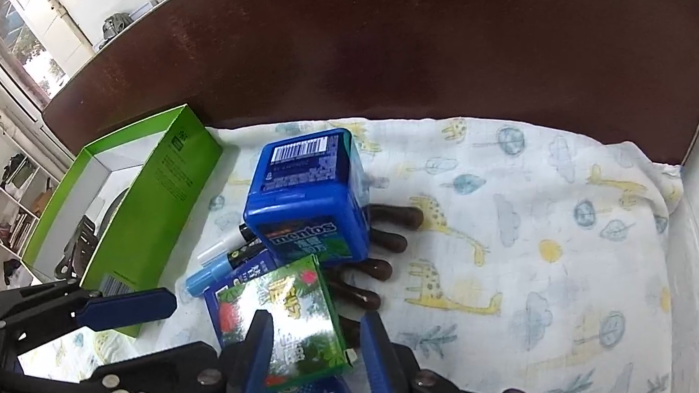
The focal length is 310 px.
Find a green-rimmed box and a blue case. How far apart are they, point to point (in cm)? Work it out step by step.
Green-rimmed box: pixel (162, 158), depth ~ 23.3 cm
Blue case: pixel (309, 191), depth ~ 13.6 cm
Offset across the image ~ 14.1 cm
Depth offset = 23.3 - 13.6 = 9.7 cm
Straight-line distance = sqrt(offset across the image**2 + depth offset**2) = sqrt(14.1**2 + 9.7**2) = 17.1 cm
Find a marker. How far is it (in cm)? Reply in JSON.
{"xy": [217, 268], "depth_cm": 20.5}
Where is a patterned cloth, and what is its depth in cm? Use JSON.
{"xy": [532, 277], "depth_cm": 14.4}
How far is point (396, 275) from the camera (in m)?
0.176
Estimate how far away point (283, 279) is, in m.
0.156
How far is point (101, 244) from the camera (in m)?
0.188
